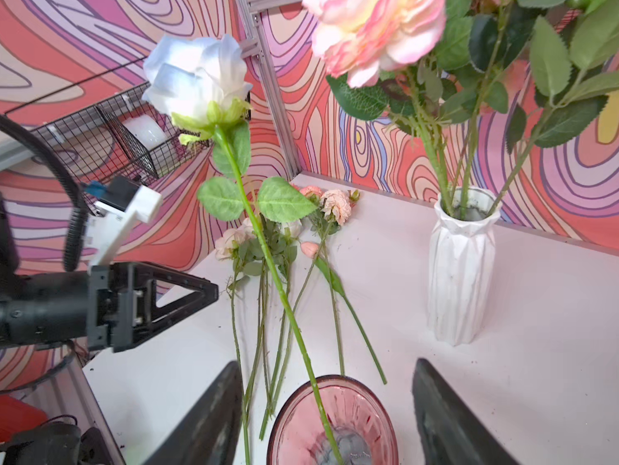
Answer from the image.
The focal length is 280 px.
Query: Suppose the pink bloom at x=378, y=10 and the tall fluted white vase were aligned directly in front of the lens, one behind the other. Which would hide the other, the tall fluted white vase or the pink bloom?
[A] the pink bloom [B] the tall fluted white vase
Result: [A]
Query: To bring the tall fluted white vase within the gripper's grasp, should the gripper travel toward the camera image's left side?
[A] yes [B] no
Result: [B]
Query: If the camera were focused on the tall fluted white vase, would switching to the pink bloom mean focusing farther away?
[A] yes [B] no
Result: [B]
